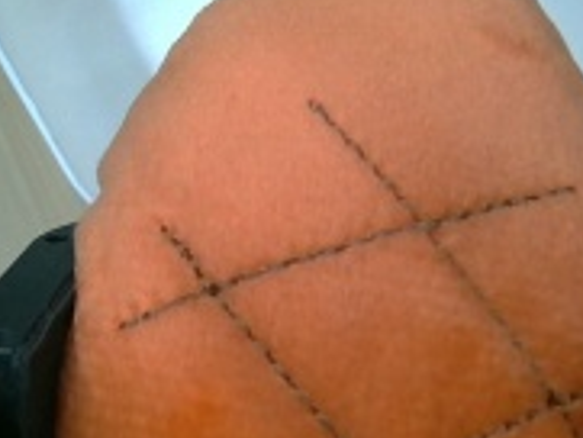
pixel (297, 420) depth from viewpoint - 65 mm
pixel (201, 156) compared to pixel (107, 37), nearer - pixel (201, 156)
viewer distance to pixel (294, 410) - 65 mm
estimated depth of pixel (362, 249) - 69 mm
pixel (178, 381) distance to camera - 67 mm
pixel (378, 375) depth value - 66 mm
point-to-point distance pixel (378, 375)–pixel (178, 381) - 19 mm
